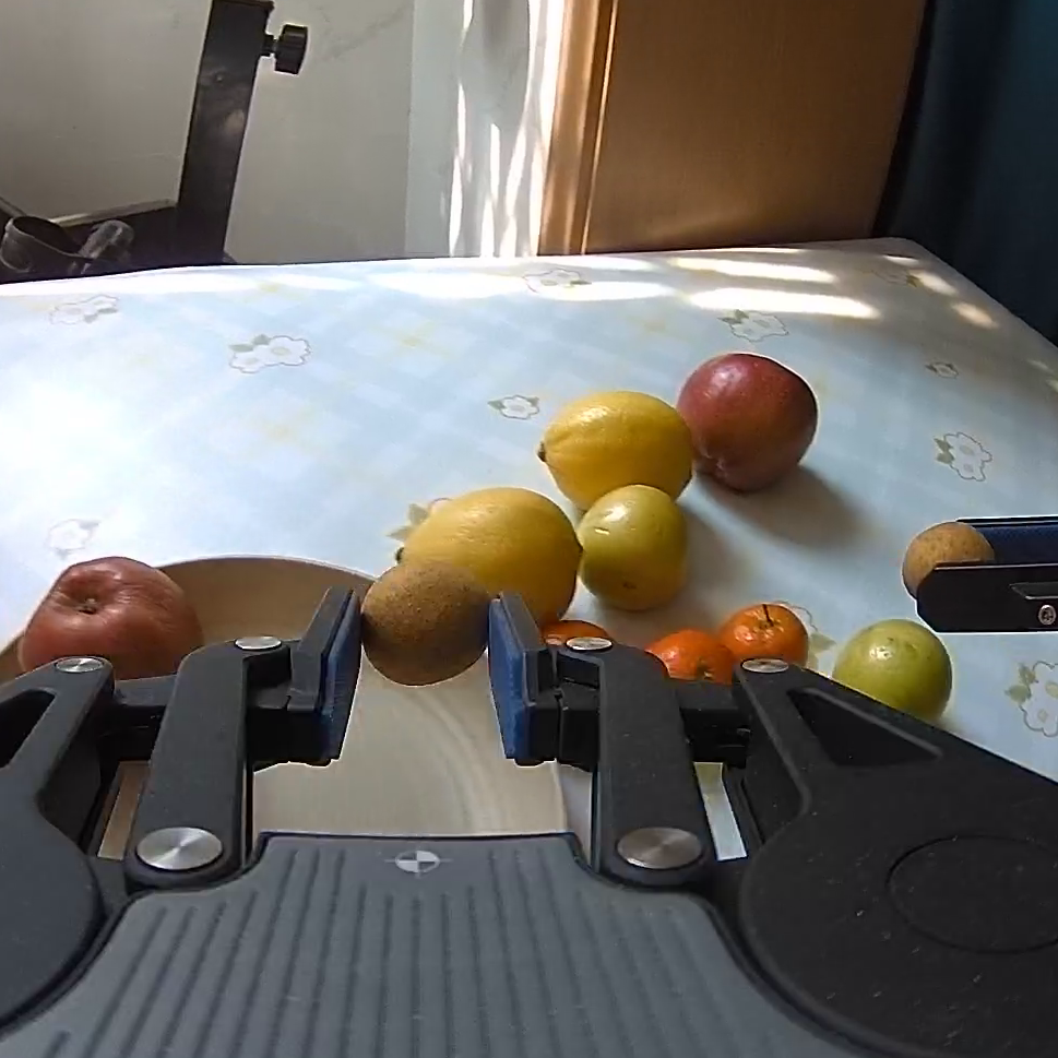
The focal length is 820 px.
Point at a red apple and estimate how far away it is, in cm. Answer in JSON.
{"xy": [109, 617], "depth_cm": 22.5}
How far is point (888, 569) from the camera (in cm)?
33.4
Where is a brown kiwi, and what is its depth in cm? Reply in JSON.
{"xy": [424, 622], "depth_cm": 15.2}
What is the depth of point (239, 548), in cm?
33.5
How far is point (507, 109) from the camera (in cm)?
74.8
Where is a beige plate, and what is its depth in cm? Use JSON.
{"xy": [259, 582], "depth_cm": 29.0}
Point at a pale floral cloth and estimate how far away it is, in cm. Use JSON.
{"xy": [214, 387], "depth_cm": 42.7}
